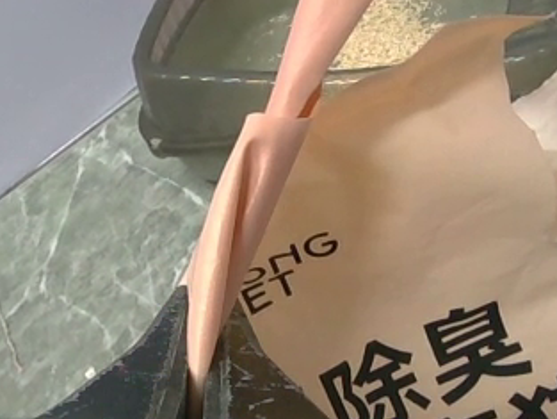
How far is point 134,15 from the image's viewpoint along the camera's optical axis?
27.62 inches

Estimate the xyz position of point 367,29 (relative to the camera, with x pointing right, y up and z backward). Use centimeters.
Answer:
(7.8, 15.8, -62.1)

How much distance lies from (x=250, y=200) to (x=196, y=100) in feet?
1.251

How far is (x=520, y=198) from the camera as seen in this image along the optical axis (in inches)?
6.67

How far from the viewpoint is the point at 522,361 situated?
17.8 centimetres

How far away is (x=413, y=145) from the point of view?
16.6 cm

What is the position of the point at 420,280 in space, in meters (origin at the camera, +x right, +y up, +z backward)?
(0.035, -0.017, -0.172)

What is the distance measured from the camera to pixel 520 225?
17.3cm

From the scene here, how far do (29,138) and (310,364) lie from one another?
607 millimetres

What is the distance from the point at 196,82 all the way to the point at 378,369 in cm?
33.9

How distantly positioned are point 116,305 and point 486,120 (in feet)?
1.308

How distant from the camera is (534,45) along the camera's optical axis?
40.3cm

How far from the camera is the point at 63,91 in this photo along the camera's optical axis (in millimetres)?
698

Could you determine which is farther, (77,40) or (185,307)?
(77,40)

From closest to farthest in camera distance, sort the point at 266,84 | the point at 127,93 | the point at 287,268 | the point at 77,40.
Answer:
the point at 287,268
the point at 266,84
the point at 77,40
the point at 127,93

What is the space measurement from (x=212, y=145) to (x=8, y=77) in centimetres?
28.1

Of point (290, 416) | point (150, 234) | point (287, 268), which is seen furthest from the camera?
point (150, 234)

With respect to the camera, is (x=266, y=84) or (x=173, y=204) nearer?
(x=266, y=84)

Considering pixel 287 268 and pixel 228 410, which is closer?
pixel 228 410

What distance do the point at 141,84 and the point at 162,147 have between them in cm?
4.9

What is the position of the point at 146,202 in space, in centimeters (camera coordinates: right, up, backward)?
(-11.2, 0.6, -58.4)

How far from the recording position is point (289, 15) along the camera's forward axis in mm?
675

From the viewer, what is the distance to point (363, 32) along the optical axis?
2.027 feet
